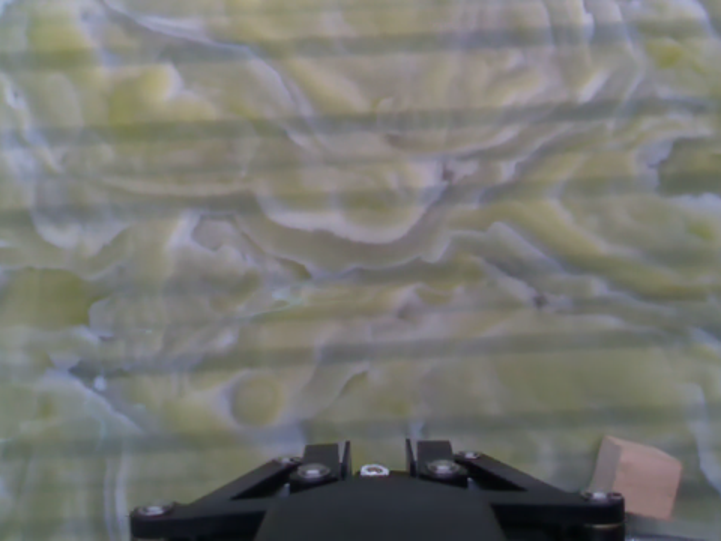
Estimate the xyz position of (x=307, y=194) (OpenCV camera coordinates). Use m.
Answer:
(-0.027, -0.039, 0.349)

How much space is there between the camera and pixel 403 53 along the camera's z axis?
34.8 cm

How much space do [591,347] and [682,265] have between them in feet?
0.21

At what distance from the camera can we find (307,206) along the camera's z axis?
0.35 meters

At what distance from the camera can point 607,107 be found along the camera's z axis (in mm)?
344

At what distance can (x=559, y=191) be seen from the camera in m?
0.34

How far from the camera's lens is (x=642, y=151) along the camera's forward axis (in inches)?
13.53

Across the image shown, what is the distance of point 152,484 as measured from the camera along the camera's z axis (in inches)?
13.85

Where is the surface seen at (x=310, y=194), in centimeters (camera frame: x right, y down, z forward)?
(-2.6, -3.9, 34.9)

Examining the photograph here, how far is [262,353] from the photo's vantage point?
350mm

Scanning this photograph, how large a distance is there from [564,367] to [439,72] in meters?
0.17

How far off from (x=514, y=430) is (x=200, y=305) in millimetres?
173

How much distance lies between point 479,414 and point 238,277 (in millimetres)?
143

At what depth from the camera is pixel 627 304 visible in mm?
344

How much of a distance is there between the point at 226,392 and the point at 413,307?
10.5 centimetres

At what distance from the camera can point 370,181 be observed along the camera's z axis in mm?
348

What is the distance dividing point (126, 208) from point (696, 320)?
0.974ft

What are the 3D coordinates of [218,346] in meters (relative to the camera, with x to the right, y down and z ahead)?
(-0.072, 0.039, 0.350)
